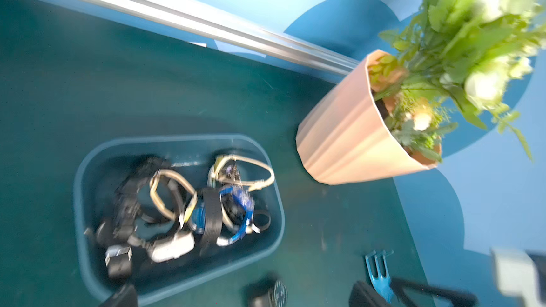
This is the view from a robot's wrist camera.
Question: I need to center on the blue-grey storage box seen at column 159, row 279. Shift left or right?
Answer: left

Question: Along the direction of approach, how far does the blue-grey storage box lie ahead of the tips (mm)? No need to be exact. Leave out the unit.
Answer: 103

